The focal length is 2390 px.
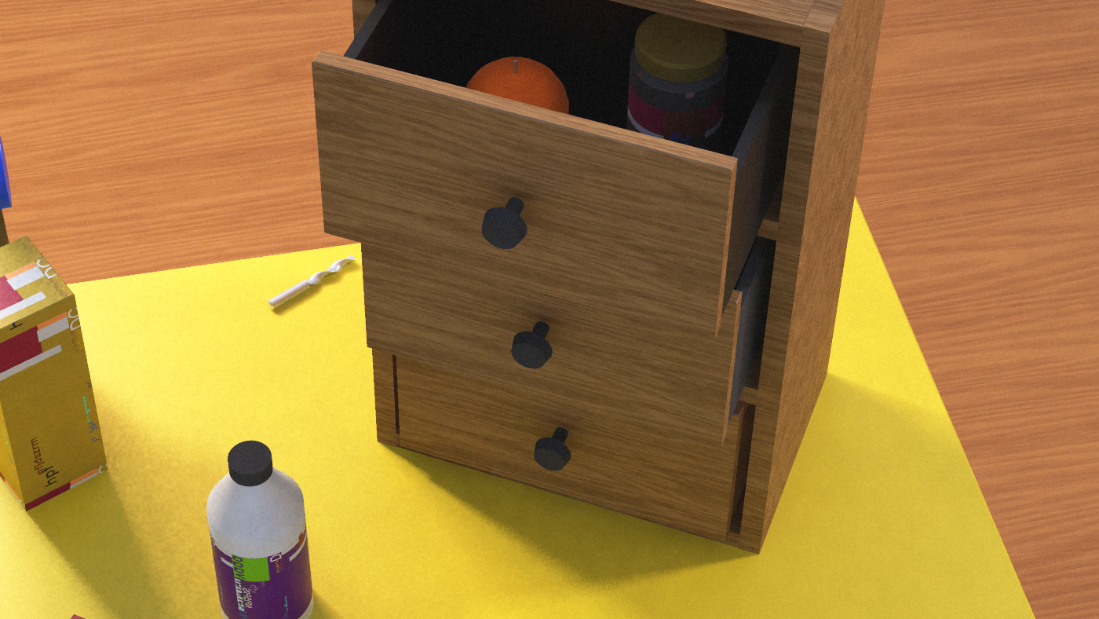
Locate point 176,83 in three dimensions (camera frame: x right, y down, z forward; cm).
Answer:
(-49.0, -29.6, 313.2)

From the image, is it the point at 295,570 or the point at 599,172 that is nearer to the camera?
the point at 599,172

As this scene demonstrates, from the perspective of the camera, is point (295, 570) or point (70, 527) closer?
point (295, 570)

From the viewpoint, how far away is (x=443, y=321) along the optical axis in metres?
1.629

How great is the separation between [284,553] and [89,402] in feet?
0.710

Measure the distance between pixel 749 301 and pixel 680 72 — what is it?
0.174 m

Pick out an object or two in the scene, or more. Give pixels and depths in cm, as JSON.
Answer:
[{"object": "jar", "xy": [678, 82], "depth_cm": 149.6}]

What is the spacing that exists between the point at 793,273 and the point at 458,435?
346 millimetres

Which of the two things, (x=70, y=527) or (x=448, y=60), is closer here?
(x=448, y=60)

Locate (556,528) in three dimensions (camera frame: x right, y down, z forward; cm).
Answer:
(0.6, 16.5, 180.4)

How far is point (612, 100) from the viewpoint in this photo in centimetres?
161.0

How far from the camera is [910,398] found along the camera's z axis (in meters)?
1.897

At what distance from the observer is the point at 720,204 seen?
138.1 cm

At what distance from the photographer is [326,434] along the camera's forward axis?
6.108 ft

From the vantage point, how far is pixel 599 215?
142.3 centimetres

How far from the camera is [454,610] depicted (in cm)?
175.1

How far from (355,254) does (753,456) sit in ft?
1.456

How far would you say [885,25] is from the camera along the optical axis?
3.234m
